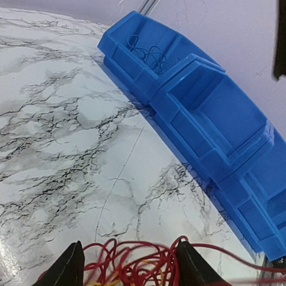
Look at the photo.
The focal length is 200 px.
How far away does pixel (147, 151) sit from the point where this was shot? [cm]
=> Approximately 26.0 centimetres.
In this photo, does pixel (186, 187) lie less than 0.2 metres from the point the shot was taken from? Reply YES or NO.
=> NO.
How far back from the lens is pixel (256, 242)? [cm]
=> 23.6 centimetres, roughly.
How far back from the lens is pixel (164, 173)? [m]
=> Depth: 0.253 metres.
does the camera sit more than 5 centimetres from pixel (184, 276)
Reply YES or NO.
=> YES.
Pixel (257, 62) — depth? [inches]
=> About 19.5 inches.
